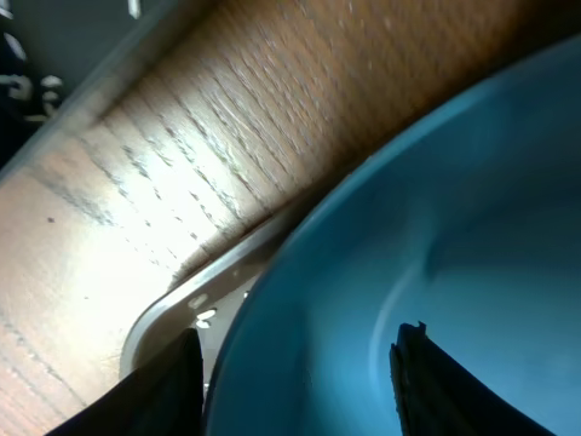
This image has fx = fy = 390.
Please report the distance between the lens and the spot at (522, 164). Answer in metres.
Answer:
About 0.105m.
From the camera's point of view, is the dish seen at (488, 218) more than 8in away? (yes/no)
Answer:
No.
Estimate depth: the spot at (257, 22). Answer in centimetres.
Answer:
About 10.4cm.
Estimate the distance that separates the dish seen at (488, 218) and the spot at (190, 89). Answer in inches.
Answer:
About 3.7in.
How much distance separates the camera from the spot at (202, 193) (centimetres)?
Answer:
About 12.2cm.
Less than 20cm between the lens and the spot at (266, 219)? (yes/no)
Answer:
Yes.
